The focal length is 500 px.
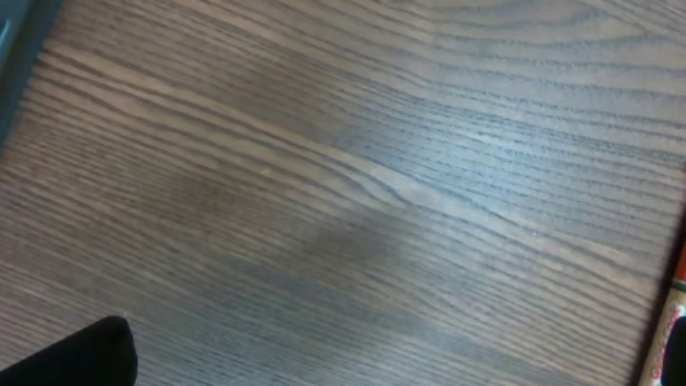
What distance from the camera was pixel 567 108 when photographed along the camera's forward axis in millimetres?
260

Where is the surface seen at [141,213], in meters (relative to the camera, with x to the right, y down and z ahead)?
(-0.102, 0.010, 0.267)

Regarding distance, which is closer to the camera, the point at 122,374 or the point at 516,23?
the point at 122,374

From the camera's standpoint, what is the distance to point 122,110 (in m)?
0.266

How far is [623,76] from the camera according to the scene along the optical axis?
25.8 cm

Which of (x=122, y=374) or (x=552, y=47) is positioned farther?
(x=552, y=47)

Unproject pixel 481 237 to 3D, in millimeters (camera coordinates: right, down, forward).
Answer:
(74, 23, 264)

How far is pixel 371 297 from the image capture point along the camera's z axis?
266mm

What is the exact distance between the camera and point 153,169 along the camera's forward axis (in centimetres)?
26.6

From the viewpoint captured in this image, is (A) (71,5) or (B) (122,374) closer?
(B) (122,374)

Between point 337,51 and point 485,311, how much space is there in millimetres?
159

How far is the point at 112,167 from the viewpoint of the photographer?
26.7 cm

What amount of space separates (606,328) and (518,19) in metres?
0.175

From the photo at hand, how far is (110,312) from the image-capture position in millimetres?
270

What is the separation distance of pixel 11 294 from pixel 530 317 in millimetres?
268

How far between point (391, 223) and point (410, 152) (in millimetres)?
39

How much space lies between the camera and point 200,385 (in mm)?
271

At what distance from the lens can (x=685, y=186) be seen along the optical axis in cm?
26.0

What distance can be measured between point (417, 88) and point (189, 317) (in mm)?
168

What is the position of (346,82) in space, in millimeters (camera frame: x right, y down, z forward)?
(3, -58, 262)

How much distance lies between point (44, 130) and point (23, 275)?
7.4 cm
